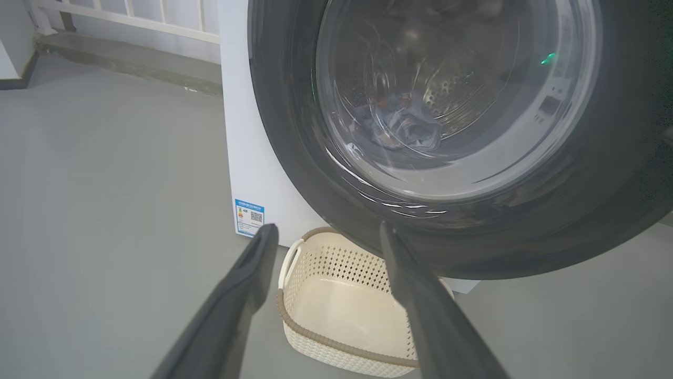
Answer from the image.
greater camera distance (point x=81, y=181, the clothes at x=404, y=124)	Point x=81, y=181.
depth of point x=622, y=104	27.4 cm.
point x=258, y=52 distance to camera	34.2 cm.
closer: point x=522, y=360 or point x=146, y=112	Point x=522, y=360.
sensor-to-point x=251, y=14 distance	32.5 cm.
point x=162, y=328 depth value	43.7 cm.
